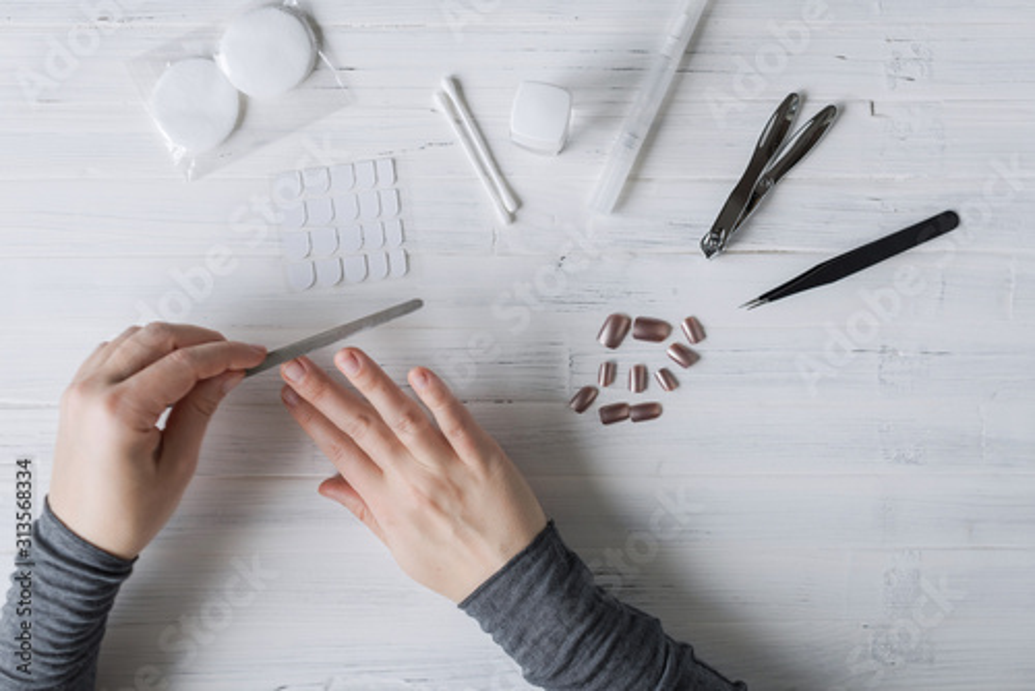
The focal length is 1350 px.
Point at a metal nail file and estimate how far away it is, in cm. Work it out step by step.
Position in the image: (334, 336)
Endpoints: (245, 371), (423, 301)
Apparent size = √((423 - 245)² + (371 - 301)²) = 191 px
Real size ≈ 9.0 cm
Depth = focal length × real size / apparent size = 1350 × 9.0 / 191 = 63.6 cm
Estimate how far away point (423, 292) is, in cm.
67.1
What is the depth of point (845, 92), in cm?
67.9
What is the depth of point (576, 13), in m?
0.673
